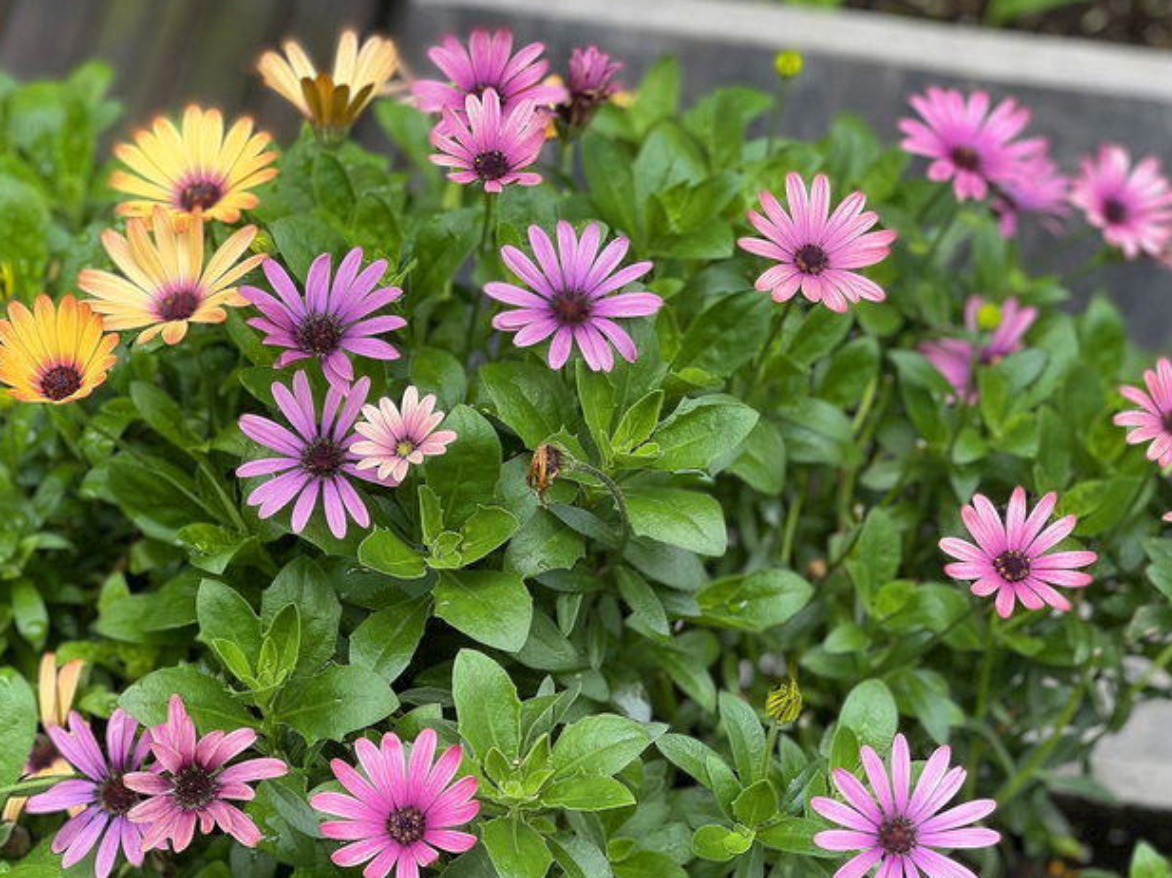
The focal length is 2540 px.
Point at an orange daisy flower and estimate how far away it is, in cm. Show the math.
Location: (168, 276)
Edges: (86, 293), (264, 257)
Span in the image = sqrt((264 - 86)^2 + (293 - 257)^2) = 182 px
Physical span ≈ 6.2 cm
Depth = focal length * physical span / span in the image = 2540 * 6.2 / 182 = 86.5 cm
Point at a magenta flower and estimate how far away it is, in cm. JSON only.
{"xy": [903, 829], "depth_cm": 82.9}
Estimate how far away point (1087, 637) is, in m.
0.953
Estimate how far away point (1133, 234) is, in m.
1.057
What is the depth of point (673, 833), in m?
0.880
